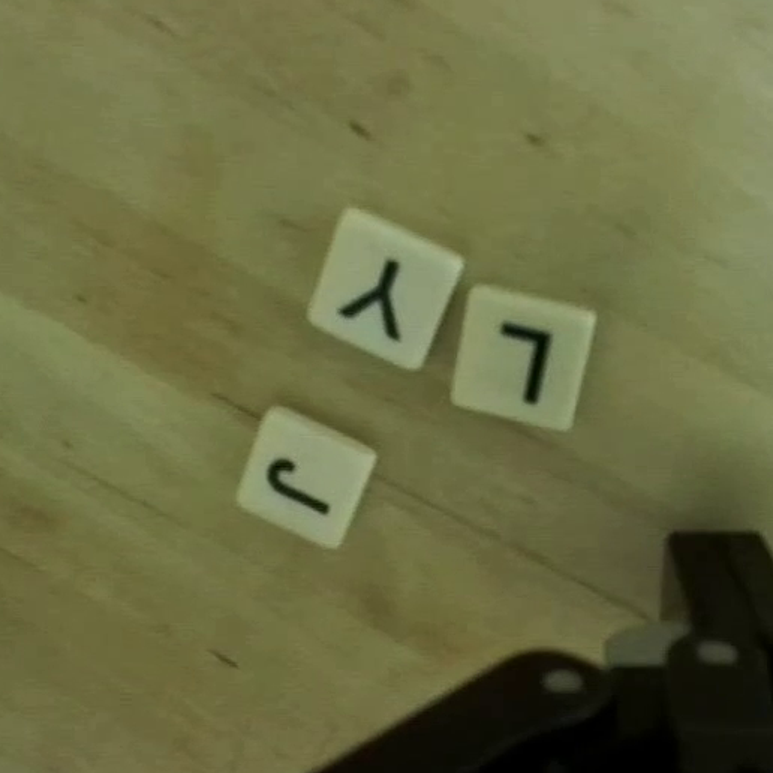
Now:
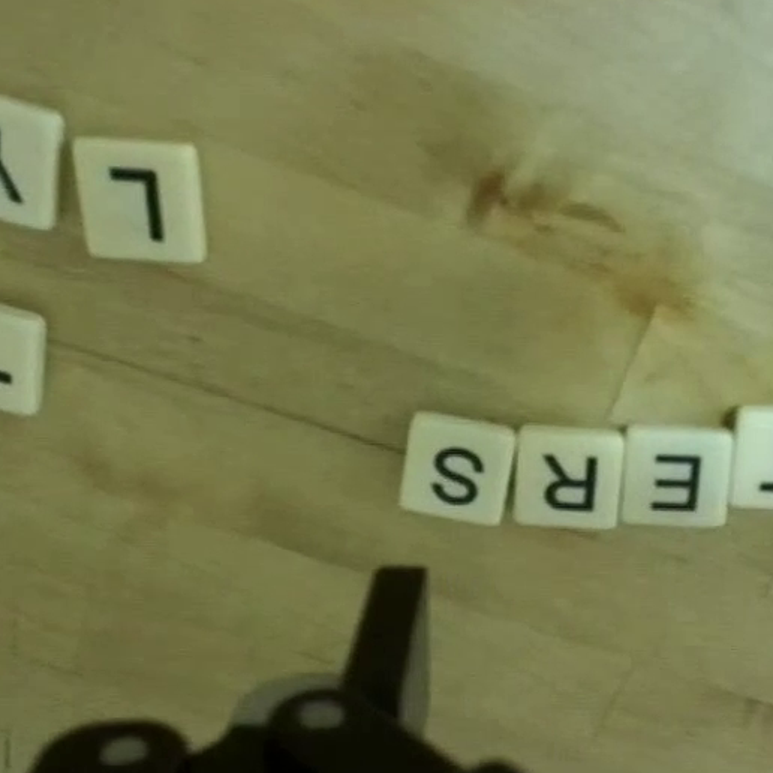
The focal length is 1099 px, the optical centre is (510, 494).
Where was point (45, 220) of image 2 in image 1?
[415, 361]
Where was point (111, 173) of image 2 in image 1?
[503, 327]
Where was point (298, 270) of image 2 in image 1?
[663, 453]
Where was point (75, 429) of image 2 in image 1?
[371, 567]
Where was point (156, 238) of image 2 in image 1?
[528, 399]
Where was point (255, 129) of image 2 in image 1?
[662, 308]
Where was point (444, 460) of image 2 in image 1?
hidden
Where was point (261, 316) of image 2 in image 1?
[607, 492]
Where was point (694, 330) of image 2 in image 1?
out of view
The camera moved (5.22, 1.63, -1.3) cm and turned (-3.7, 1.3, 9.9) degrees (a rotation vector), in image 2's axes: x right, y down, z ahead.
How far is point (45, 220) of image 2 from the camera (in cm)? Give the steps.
In image 1: (415, 361)
Lens distortion: small
Without the rotation = (415, 361) rotated by (3.7, -1.3, -9.9) degrees = (361, 309)
Shift in x = 361 − 45 = 316 px
Pixels from centre = 361 − 510 = -149 px
Depth = (focal length × move right − pixels from centre × move ahead) ÷ shift = (1099 × 5.22 − (-149) × (-1.3)) ÷ 316 = (5736.78 − 193.7) ÷ 316 = 5543.08 ÷ 316 = 17.5 cm
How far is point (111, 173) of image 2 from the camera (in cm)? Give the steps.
In image 1: (503, 327)
Lens distortion: small
Without the rotation = (503, 327) rotated by (3.7, -1.3, -9.9) degrees = (443, 260)
Shift in x = 443 − 111 = 332 px
Pixels from centre = 443 − 510 = -67 px
Depth = (focal length × move right − pixels from centre × move ahead) ÷ shift = (1099 × 5.22 − (-67) × (-1.3)) ÷ 332 = (5736.78 − 87.1) ÷ 332 = 5649.68 ÷ 332 = 17.0 cm
